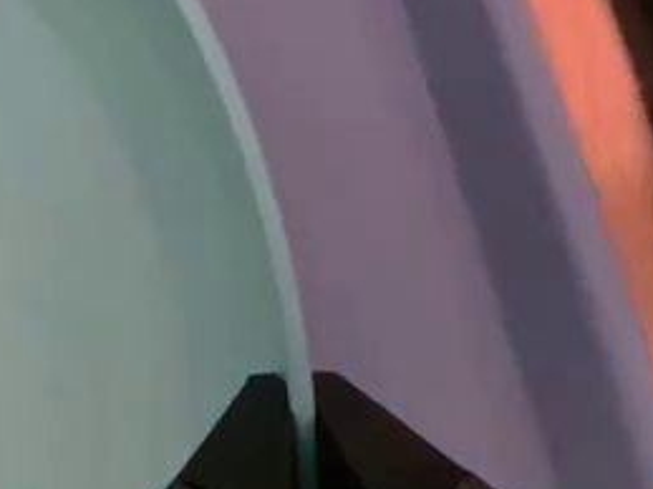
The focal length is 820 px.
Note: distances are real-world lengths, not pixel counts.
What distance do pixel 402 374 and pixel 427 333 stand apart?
1.1cm

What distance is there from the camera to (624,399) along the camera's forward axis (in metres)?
0.180

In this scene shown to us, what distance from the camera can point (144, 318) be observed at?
0.124 metres

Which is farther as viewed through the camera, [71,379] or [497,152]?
[497,152]

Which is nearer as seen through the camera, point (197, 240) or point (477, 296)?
point (197, 240)

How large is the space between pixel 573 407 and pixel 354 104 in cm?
8.6

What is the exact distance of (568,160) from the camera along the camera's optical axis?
185 mm

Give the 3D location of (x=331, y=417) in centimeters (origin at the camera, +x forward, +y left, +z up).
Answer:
(9.1, 0.0, -1.9)

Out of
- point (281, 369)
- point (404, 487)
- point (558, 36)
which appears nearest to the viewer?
point (404, 487)

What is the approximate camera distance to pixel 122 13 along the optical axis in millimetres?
121

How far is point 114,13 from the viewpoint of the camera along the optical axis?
122mm

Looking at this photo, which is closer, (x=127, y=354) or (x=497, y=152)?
(x=127, y=354)

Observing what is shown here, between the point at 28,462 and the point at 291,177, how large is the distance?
9.5 centimetres

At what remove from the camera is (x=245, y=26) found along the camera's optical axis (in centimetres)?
20.5

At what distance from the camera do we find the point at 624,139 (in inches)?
8.39

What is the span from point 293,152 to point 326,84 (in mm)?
20

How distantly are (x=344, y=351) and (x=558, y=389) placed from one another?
0.048m

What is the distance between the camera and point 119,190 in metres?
0.124

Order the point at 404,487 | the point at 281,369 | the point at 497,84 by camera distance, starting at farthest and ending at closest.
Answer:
the point at 497,84, the point at 281,369, the point at 404,487

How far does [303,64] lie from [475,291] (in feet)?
0.226

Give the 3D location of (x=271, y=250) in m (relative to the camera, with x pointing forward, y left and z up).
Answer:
(0.107, 0.008, -0.001)

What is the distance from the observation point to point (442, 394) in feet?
0.632

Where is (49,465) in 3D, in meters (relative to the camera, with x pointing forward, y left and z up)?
(0.127, 0.045, -0.036)
